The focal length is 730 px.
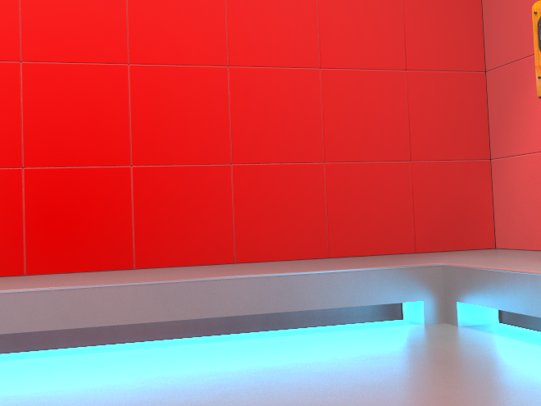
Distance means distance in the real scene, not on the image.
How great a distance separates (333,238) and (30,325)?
1.70 m

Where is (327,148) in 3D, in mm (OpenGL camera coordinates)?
(300, 285, -3816)

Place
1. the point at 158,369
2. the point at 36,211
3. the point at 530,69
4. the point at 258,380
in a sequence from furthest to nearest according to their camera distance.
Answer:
the point at 530,69, the point at 36,211, the point at 158,369, the point at 258,380

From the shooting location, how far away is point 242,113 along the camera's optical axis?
369 cm

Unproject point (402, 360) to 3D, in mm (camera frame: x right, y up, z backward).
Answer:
(422, -504, -2353)

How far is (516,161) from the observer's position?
3.86 metres

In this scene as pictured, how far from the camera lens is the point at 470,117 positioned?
4.06 metres

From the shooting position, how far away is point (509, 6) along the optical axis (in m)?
3.86

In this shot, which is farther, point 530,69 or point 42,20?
point 530,69

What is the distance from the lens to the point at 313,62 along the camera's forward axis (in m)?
3.81

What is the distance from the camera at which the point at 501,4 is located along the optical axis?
155 inches

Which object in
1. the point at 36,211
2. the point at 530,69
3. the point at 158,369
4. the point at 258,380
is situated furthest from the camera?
the point at 530,69

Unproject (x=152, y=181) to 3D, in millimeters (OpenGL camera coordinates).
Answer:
(-579, 105, -3552)

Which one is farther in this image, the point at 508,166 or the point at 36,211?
the point at 508,166

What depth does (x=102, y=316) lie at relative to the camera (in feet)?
8.82

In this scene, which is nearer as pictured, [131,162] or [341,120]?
[131,162]

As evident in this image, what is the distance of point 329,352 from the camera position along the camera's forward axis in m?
2.54

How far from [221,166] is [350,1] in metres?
1.15

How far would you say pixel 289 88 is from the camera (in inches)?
148

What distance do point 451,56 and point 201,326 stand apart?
213 cm

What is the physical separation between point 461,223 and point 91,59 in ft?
7.06

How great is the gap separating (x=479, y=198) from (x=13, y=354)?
2.57 m

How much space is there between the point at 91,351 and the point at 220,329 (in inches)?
21.1
